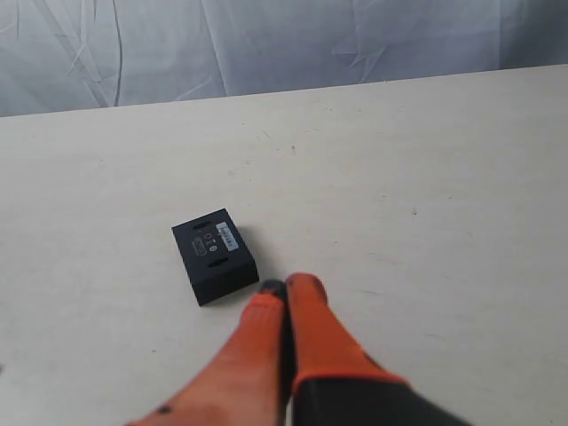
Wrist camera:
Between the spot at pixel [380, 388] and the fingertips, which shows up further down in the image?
the spot at pixel [380, 388]
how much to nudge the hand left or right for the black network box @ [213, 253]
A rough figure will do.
6 cm to the left
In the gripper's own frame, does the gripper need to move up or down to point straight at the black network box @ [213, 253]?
down
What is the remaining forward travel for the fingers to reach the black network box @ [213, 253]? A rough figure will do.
23 cm
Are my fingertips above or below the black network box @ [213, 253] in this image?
below
